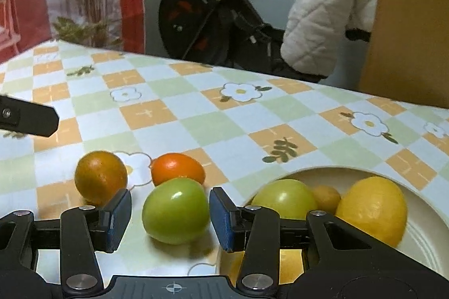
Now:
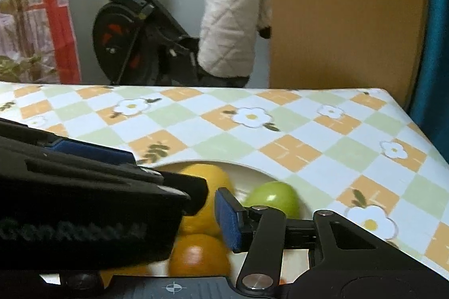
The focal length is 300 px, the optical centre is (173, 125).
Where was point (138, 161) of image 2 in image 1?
[266, 158]
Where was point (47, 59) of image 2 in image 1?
[113, 28]
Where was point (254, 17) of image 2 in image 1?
[345, 17]
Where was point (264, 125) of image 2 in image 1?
[383, 134]
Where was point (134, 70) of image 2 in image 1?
[200, 52]
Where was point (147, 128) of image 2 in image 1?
[266, 120]
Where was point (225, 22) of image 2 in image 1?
[317, 17]
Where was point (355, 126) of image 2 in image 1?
out of view
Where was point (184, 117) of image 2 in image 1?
[302, 113]
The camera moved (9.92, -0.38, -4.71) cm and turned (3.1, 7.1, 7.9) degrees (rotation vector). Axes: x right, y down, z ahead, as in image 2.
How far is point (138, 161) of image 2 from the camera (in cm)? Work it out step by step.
Same point in image 1: (266, 158)
Lens distortion: too large to triangulate
Depth ~ 33.4 cm
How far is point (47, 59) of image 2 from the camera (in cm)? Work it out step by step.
Same point in image 1: (113, 28)
Lens distortion: too large to triangulate
Depth ~ 110.6 cm
